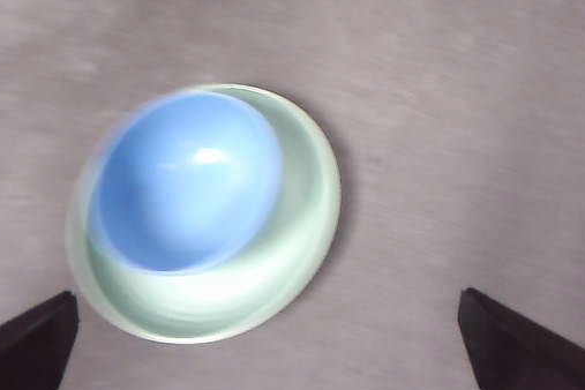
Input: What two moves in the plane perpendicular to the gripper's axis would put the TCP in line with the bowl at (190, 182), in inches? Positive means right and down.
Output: [-2.4, 3.1]
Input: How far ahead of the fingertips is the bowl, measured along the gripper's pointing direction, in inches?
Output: 11.1
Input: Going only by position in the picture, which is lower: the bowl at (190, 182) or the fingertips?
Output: the fingertips
